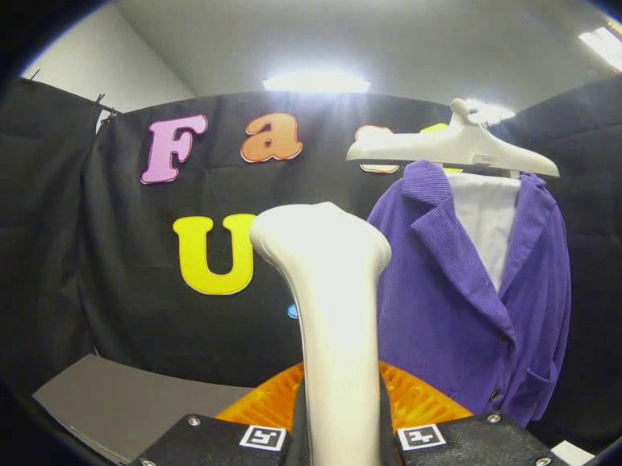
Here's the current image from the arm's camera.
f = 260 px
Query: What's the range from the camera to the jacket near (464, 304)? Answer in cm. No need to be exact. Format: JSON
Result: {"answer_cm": 28}
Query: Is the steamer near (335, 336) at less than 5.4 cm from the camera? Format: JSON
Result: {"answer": false}
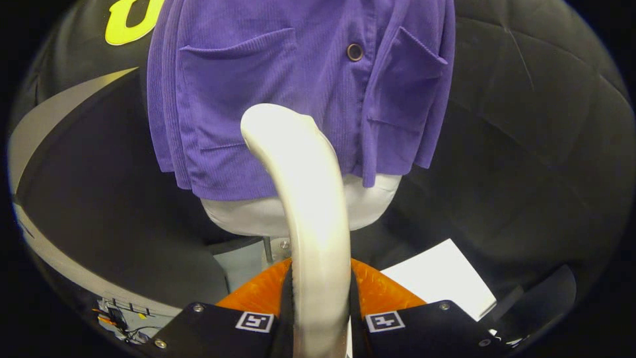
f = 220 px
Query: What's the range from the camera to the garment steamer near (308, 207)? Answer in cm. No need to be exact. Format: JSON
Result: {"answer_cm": 11}
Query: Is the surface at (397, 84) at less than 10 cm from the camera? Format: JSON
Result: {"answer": false}
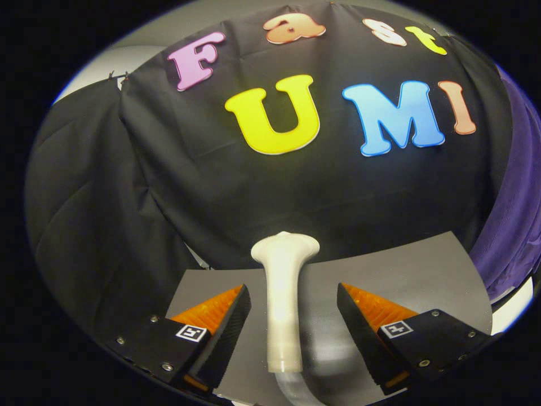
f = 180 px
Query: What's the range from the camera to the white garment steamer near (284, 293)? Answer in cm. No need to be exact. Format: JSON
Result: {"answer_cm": 21}
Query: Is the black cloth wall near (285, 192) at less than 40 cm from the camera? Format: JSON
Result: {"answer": false}
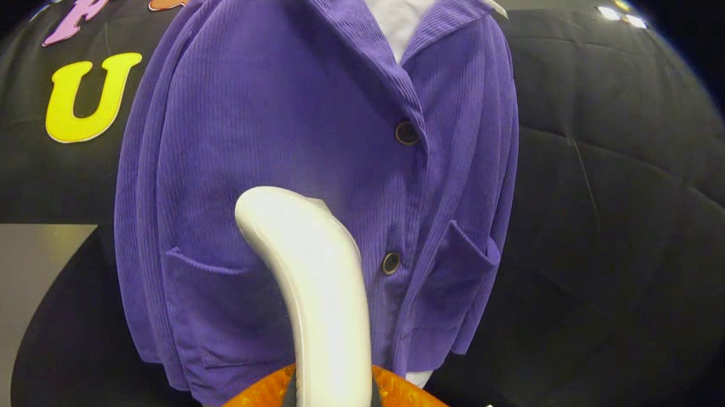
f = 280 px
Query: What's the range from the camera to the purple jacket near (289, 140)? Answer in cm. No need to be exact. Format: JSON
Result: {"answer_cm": 20}
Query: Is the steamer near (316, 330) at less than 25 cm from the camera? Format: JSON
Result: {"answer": true}
